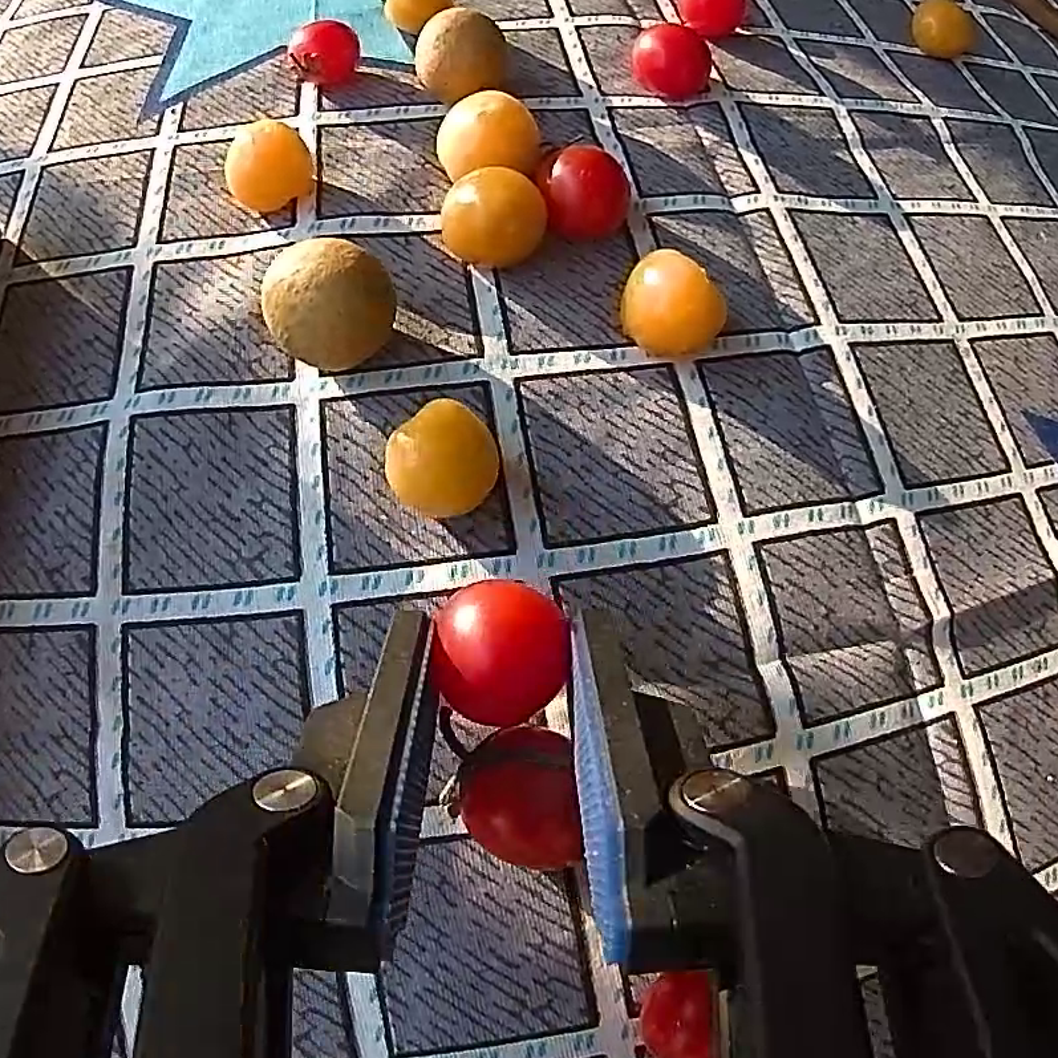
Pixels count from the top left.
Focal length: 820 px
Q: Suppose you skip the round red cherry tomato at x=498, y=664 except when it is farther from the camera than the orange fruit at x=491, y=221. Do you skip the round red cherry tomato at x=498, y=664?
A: yes
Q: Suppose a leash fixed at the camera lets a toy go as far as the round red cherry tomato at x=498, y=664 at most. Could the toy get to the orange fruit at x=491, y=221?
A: no
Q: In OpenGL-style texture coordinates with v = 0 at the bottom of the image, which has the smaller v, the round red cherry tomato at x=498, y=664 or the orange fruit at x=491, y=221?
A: the round red cherry tomato
